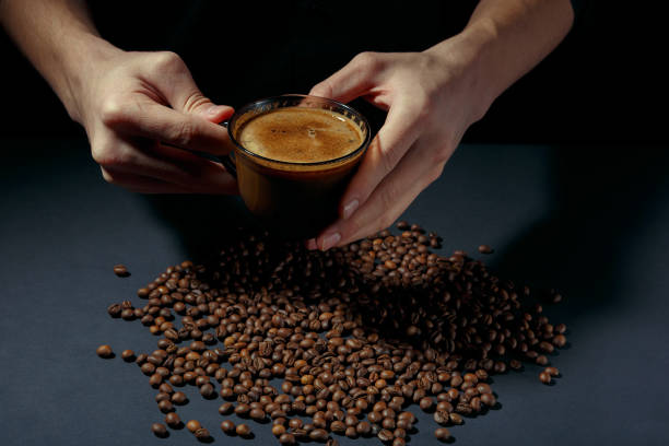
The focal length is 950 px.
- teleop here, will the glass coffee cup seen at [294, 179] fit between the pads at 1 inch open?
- no
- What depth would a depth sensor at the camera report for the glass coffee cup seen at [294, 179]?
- 20.1 inches
